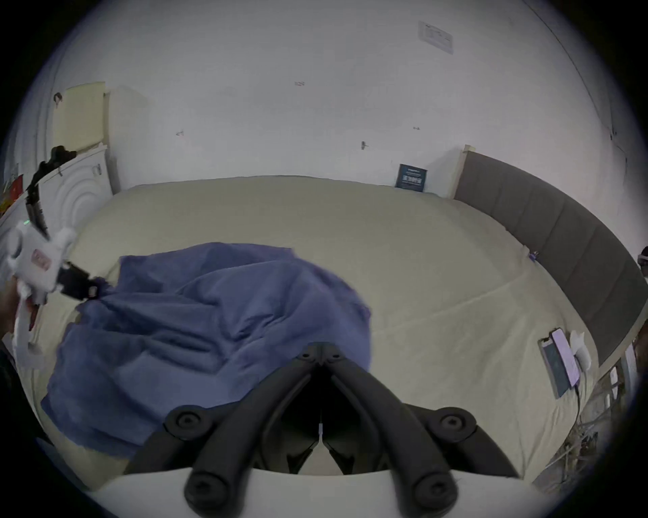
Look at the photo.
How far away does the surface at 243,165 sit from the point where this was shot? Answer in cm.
About 84.6 centimeters
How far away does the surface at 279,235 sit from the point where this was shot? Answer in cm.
About 38.4 centimeters
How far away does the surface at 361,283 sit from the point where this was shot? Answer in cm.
About 29.8 centimeters
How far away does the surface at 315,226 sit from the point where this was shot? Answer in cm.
About 43.4 centimeters
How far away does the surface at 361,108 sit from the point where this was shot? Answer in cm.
About 71.8 centimeters
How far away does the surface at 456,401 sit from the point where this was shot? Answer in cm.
About 15.1 centimeters
